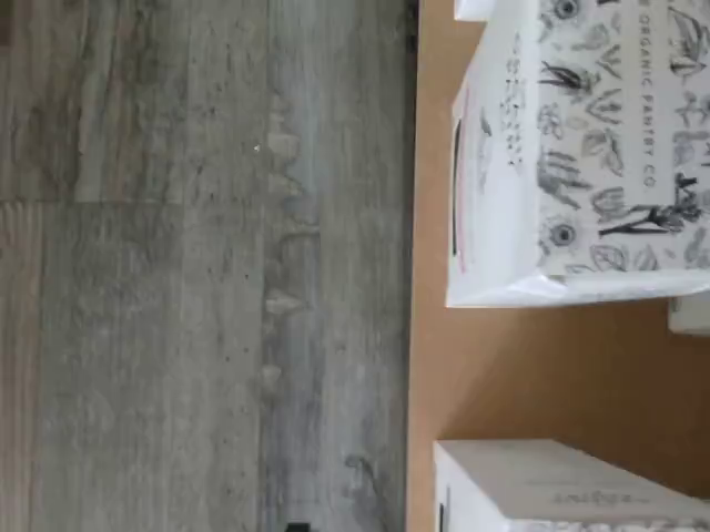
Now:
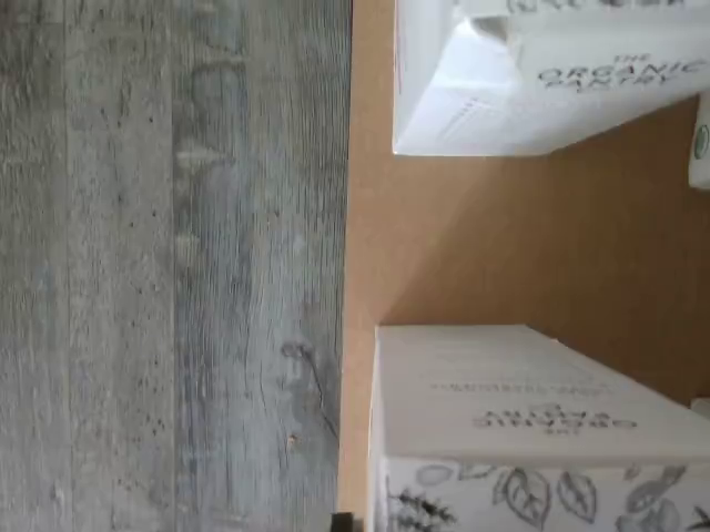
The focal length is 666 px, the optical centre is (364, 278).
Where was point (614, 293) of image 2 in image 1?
[619, 414]
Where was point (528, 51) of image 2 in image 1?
[575, 285]
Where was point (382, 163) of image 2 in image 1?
[436, 313]
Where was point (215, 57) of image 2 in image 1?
[298, 228]
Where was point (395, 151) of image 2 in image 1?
[448, 305]
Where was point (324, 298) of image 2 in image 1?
[381, 418]
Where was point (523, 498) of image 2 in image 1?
out of view
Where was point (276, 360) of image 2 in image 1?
[341, 471]
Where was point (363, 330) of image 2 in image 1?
[425, 445]
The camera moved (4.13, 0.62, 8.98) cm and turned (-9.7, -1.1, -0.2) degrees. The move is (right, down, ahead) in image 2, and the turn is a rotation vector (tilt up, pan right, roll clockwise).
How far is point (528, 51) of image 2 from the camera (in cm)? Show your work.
Match in image 1: (575, 285)
Lens distortion: small
With the camera's turn undone = (575, 285) rotated by (9.7, 1.1, 0.2) degrees = (592, 172)
Shift in y = 172 - 51 = 121 px
Pixels from centre = 172 - 278 = -106 px
Depth = (focal length * move down - pixels from centre * move ahead) / shift = (666 * 0.62 - (-106) * 8.98) / 121 = (412.92 - (-951.88)) / 121 = 1364.8 / 121 = 11.3 cm
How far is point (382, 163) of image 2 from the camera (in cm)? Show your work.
Match in image 1: (436, 313)
Lens distortion: small
With the camera's turn undone = (436, 313) rotated by (9.7, 1.1, 0.2) degrees = (449, 200)
Shift in x = 449 - 382 = 67 px
Pixels from centre = 449 - 364 = 85 px
Depth = (focal length * move right - pixels from centre * move ahead) / shift = (666 * 4.13 - 85 * 8.98) / 67 = (2750.58 - 763.3) / 67 = 1987.28 / 67 = 29.7 cm
